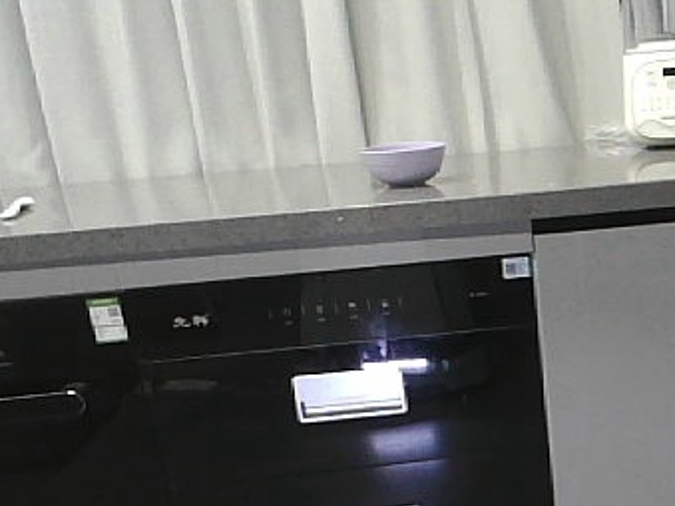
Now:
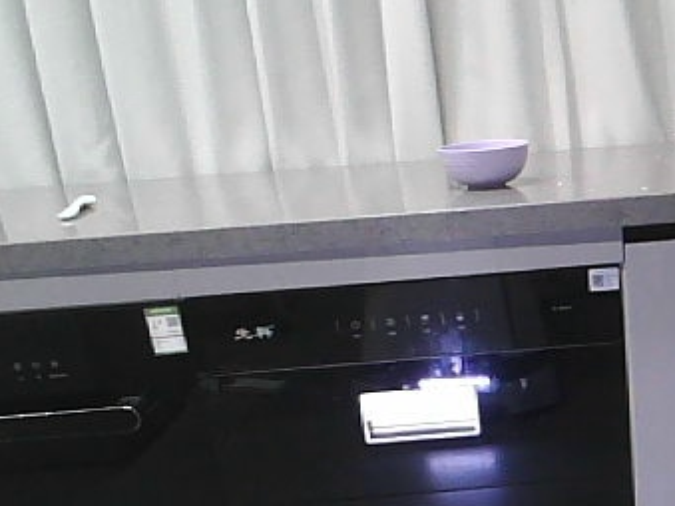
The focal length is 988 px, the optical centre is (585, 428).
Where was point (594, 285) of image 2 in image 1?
[507, 273]
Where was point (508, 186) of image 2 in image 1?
[427, 184]
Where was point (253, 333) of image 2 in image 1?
[191, 322]
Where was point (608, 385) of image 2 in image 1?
[523, 365]
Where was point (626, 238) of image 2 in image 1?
[534, 229]
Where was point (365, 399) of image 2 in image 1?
[298, 381]
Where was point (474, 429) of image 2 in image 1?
[401, 407]
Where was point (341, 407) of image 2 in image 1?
[277, 389]
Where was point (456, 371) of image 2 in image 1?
[383, 354]
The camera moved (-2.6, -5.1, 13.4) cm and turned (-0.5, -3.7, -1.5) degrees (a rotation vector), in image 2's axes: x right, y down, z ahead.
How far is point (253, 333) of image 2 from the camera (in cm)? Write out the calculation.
In image 1: (191, 322)
Lens distortion: small
Without the rotation = (191, 322) rotated by (0.5, 3.7, 1.5) degrees = (266, 307)
Shift in y = 307 - 333 = -26 px
Pixels from centre = 307 - 428 = -121 px
Depth = (focal length * move down - pixels from centre * move ahead) / shift = (988 * (-5.1) - (-121) * 13.4) / (-26) = (-5038.8 - (-1621.4)) / (-26) = -3417.4 / (-26) = 131.4 cm
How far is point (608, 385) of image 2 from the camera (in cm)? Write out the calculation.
In image 1: (523, 365)
Lens distortion: small
Without the rotation = (523, 365) rotated by (0.5, 3.7, 1.5) degrees = (589, 356)
Shift in y = 356 - 385 = -29 px
Pixels from centre = 356 - 428 = -72 px
Depth = (focal length * move down - pixels from centre * move ahead) / shift = (988 * (-5.1) - (-72) * 13.4) / (-29) = (-5038.8 - (-964.8)) / (-29) = -4074 / (-29) = 140.5 cm
